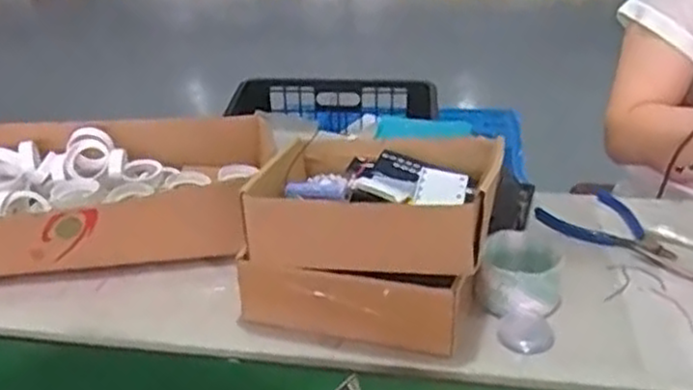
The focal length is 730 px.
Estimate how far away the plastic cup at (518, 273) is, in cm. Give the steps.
Opposite edges: (476, 273), (560, 273)
Actual size ~ 8.2 cm
Apparent size = 560 - 476 = 84 px
Depth = focal length * actual size / apparent size = 730 * 8.2 / 84 = 71.3 cm
